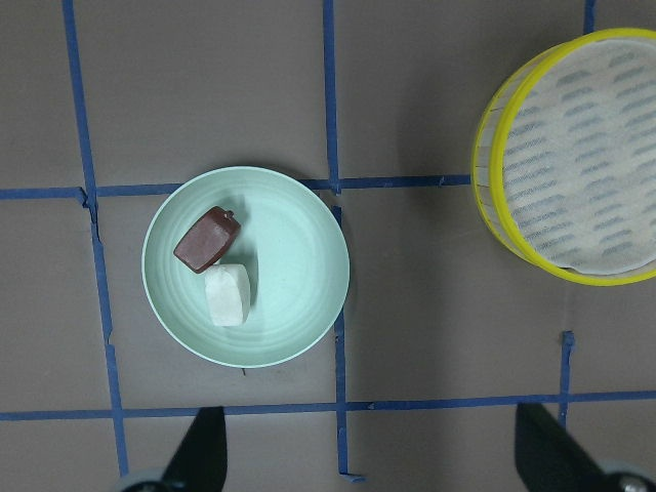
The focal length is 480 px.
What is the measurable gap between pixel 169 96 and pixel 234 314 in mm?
215

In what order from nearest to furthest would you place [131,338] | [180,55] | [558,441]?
[558,441], [180,55], [131,338]

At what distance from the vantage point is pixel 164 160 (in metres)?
0.466

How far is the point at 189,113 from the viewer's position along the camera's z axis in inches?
17.98

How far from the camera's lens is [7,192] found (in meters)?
0.470

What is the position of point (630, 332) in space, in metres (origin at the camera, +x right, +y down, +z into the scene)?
(0.322, 0.095, 0.523)

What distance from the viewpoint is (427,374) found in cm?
52.9

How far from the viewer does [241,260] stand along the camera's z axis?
488mm

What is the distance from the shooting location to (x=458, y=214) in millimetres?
484

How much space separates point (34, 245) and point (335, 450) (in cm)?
39.2

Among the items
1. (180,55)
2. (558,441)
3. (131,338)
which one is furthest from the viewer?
(131,338)

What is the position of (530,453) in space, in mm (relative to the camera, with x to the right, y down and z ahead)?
(54, 58, 133)

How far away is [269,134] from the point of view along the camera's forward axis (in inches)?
18.22

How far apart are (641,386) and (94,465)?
0.632 m

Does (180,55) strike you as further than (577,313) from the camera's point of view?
No

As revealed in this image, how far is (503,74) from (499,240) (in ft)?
0.526

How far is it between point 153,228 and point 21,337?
20.4 centimetres

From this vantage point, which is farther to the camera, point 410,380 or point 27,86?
point 410,380

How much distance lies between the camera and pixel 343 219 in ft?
1.589

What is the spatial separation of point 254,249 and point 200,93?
158mm

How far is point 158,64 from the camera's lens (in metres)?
0.446

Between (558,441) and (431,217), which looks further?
(431,217)

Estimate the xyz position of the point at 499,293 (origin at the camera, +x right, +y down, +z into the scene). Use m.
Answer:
(0.172, 0.050, 0.506)
